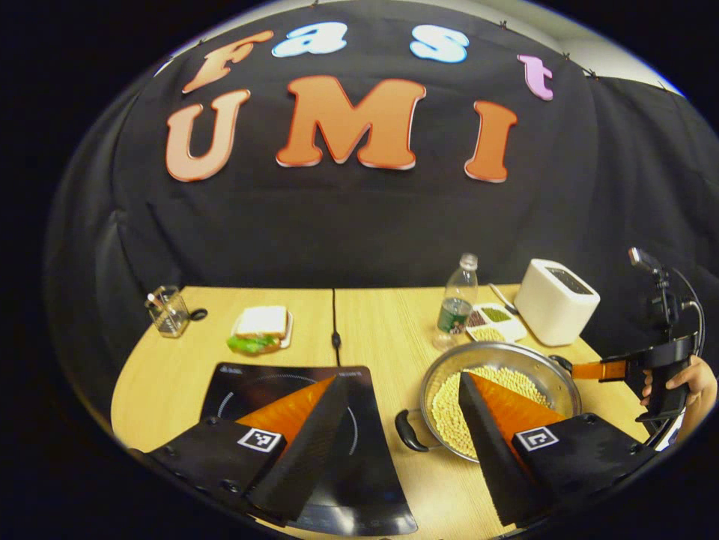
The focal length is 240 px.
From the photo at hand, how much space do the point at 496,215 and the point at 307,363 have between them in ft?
2.06

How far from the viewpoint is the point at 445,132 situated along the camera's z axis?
45.4 centimetres

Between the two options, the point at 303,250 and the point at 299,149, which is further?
the point at 303,250

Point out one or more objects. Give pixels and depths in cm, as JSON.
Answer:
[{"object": "induction cooktop", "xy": [290, 385], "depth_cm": 33.1}]

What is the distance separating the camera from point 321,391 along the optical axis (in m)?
0.13

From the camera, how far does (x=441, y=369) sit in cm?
33.3

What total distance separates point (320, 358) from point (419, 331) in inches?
8.83

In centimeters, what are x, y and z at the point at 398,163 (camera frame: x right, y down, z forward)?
(8.3, -27.9, 49.2)

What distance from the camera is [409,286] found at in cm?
68.3

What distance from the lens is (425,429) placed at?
268 mm

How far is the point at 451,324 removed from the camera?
1.290ft

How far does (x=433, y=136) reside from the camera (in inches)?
18.09

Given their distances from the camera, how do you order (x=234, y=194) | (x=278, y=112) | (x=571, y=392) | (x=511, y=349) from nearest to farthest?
(x=571, y=392), (x=511, y=349), (x=278, y=112), (x=234, y=194)

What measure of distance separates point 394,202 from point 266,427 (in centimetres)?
54.7

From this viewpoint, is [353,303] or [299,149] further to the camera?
[353,303]

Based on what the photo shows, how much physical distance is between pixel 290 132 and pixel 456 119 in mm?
401

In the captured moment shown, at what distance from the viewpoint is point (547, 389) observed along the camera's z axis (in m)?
0.26

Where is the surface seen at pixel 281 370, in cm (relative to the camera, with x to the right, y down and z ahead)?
(-14.1, 19.4, 36.2)
